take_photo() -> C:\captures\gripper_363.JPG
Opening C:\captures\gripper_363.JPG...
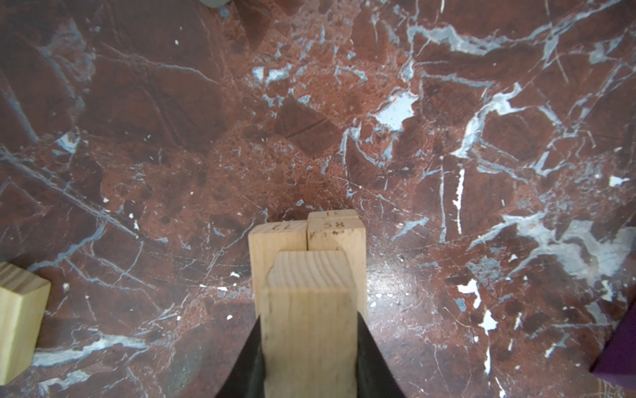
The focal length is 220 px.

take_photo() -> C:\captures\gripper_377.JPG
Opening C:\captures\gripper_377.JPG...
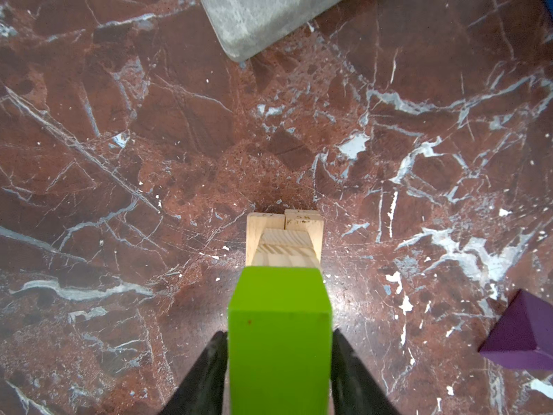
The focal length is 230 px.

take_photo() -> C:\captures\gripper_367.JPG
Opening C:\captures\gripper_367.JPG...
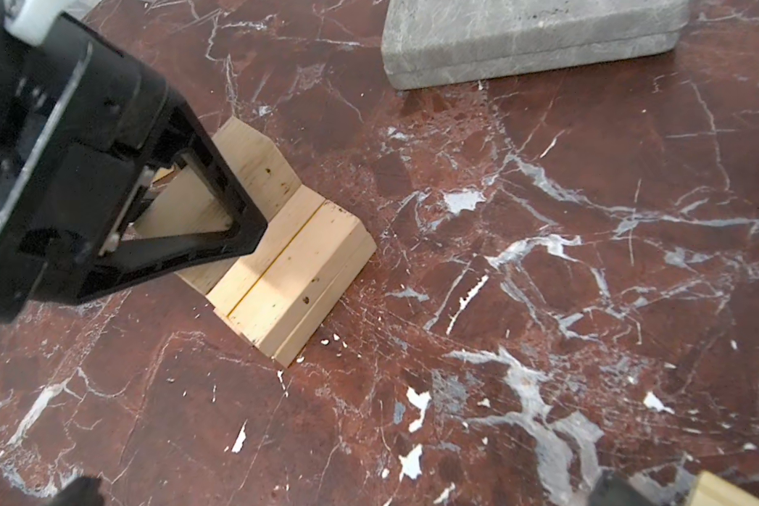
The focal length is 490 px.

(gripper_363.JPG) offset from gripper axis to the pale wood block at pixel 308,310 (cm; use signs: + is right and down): -0.2, -3.1
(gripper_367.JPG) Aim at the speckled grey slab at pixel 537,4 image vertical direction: up
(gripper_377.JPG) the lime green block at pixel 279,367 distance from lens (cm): 6.7
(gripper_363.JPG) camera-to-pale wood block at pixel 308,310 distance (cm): 6.5
